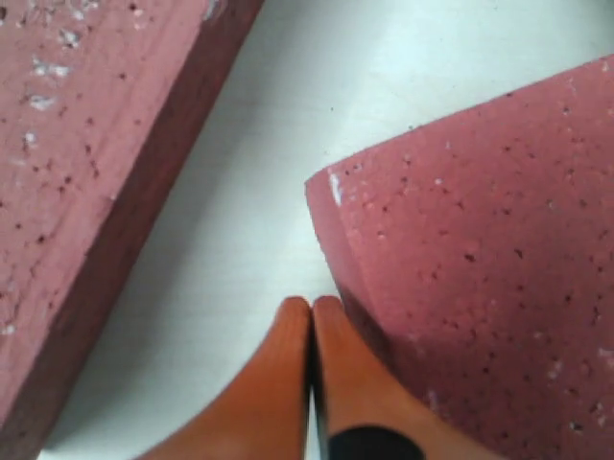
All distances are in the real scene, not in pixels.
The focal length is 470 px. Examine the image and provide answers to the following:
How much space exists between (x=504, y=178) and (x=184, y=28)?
73 millimetres

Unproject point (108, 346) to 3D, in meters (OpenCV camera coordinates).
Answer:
(-0.057, 0.040, 0.139)

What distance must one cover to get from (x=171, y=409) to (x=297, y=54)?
11.4cm

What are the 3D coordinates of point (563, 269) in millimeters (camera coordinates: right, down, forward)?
(55, 13, 101)

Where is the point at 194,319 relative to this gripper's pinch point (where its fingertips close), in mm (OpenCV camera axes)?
(-35, 1, 22)

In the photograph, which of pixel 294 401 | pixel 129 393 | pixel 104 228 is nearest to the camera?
pixel 294 401

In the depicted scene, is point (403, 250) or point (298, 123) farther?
point (298, 123)

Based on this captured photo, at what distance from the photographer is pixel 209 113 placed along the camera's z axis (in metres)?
0.143

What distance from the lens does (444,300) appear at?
10.0 cm

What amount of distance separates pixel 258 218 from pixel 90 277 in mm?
55

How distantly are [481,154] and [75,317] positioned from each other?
95 millimetres

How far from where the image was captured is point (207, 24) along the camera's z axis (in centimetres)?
9.8

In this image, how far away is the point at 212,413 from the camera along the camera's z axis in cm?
7.0

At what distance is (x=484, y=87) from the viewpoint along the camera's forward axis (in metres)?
0.154

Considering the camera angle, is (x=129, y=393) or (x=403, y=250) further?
(x=129, y=393)

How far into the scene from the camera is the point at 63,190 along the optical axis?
0.297 feet

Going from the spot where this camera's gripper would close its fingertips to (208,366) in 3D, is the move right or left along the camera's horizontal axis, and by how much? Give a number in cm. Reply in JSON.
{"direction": "left", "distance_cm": 3.1}

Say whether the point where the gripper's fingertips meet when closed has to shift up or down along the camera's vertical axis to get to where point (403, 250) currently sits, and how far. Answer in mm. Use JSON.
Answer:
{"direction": "up", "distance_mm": 23}

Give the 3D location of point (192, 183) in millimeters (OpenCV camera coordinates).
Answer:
(-34, -8, 142)

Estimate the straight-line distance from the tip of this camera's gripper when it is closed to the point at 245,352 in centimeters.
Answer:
3.3

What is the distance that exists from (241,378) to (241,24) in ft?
0.302

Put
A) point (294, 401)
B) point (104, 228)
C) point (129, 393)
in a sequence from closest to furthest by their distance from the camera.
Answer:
1. point (294, 401)
2. point (104, 228)
3. point (129, 393)

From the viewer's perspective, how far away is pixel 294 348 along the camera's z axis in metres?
0.089

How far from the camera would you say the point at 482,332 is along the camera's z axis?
0.100 meters

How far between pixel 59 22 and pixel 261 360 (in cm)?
7.4

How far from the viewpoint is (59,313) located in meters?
0.091

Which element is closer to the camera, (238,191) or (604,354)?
(604,354)
